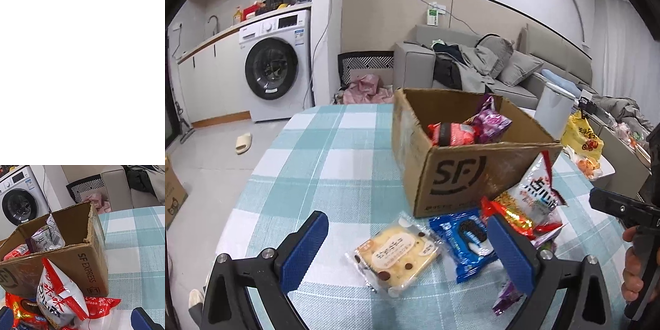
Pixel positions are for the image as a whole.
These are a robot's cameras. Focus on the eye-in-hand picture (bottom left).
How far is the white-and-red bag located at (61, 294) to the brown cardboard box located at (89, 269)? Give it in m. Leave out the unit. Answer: 0.052
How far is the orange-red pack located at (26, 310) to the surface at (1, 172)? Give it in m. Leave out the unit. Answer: 2.213
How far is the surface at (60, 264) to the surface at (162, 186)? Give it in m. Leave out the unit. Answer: 1.180
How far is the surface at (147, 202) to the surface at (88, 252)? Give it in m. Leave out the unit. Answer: 1.193
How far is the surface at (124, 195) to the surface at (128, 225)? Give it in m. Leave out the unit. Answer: 0.911
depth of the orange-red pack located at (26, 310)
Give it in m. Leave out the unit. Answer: 0.190
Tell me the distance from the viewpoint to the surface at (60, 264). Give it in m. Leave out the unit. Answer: 0.195
